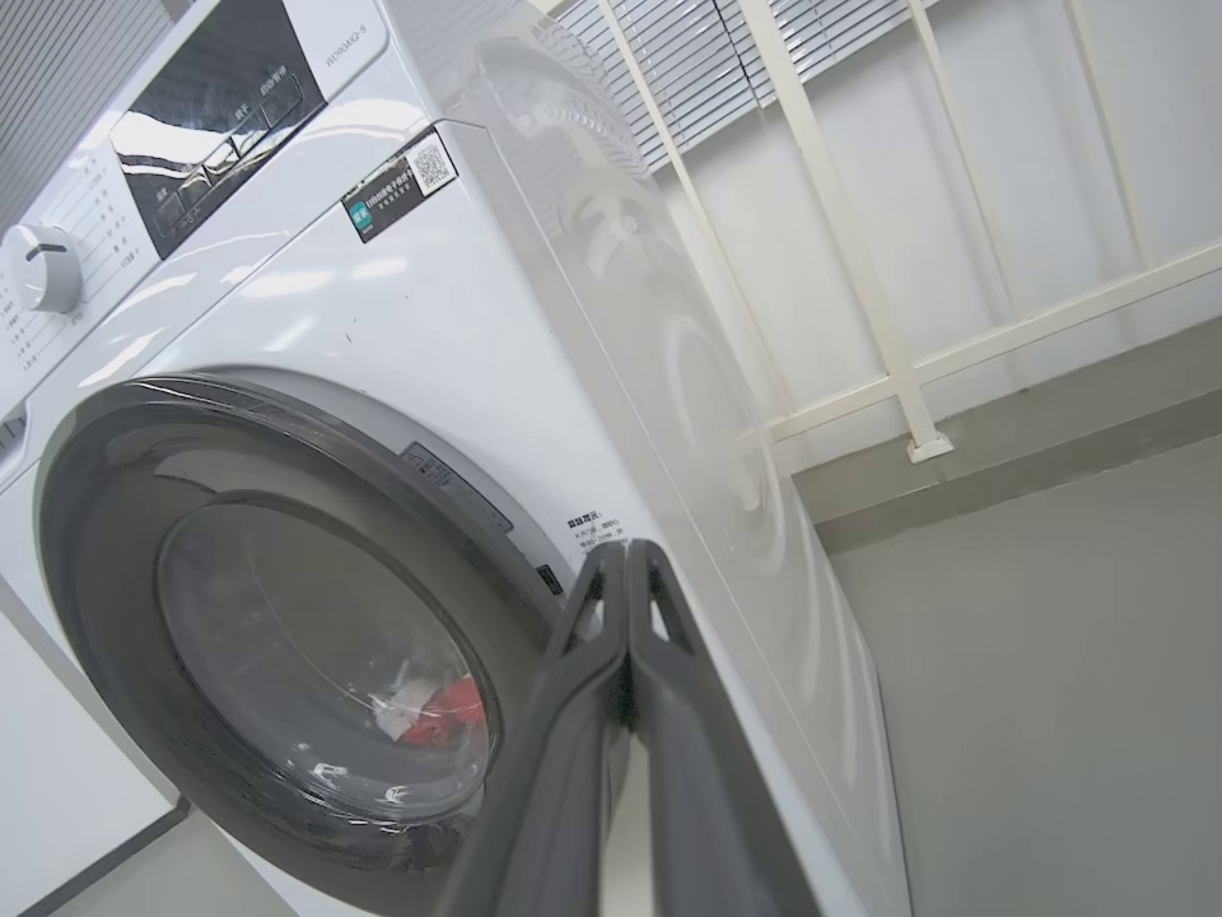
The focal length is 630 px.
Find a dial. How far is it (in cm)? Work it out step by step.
Pixel: (42, 268)
Endpoints: (42, 226), (42, 311)
Apparent span = 311 - 226 = 85 px
Real span ~ 4.9 cm
Depth = focal length * real span / apparent span = 630 * 4.9 / 85 = 36.3 cm
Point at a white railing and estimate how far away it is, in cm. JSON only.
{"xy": [901, 383], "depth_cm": 118.7}
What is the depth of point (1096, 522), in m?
0.907
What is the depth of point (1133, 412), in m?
0.988
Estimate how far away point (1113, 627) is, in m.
0.734
